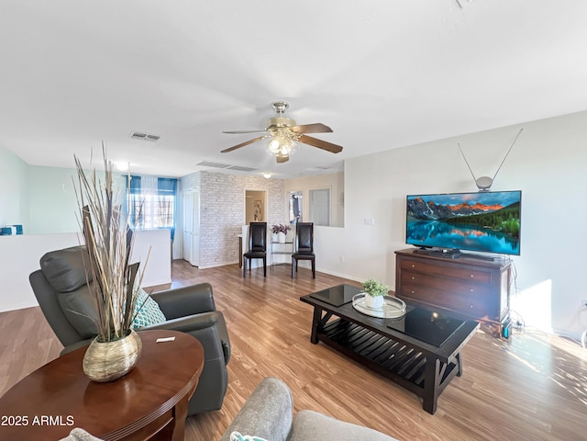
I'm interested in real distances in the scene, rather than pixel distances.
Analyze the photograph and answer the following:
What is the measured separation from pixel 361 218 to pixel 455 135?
6.28ft

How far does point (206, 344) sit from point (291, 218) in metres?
5.90

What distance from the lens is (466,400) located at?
5.73 feet

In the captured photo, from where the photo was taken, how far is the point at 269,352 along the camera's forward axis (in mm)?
2297

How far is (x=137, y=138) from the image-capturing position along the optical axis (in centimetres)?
331

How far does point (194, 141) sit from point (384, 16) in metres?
2.90

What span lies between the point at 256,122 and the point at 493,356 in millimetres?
3398

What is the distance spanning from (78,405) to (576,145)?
4.36 meters

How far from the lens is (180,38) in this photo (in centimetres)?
148

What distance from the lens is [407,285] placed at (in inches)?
135

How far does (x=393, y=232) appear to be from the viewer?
4.05 meters

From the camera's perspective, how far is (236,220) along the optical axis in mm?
6305

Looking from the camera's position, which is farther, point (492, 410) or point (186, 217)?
point (186, 217)

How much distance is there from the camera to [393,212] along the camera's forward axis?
13.3 ft

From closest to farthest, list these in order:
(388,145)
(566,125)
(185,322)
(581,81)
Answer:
(185,322), (581,81), (566,125), (388,145)

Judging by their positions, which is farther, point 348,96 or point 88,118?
point 88,118

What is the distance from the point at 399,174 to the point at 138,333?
3970mm

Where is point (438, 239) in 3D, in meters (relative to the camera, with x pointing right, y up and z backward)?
(2.01, -0.26, -3.31)

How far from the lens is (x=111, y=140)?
3371 millimetres

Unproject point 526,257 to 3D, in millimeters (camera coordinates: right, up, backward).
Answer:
(2766, -440, -2840)

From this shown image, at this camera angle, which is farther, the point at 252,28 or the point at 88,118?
the point at 88,118

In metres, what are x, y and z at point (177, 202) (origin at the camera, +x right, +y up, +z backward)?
(-3.26, 0.50, -6.74)

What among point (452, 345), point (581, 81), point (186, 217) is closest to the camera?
point (452, 345)
